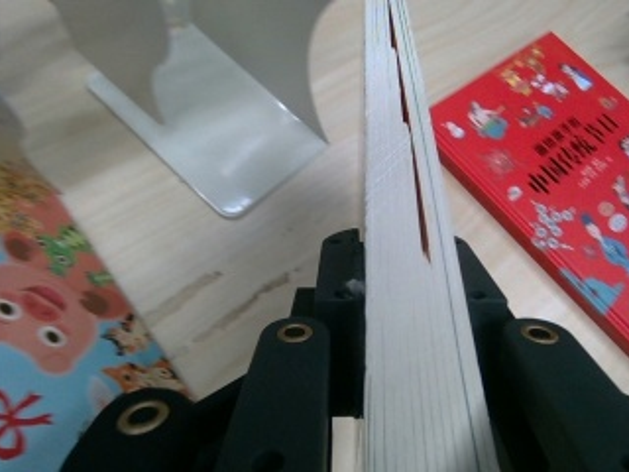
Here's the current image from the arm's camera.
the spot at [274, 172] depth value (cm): 27
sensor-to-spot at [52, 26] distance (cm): 30
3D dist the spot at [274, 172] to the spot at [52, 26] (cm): 18
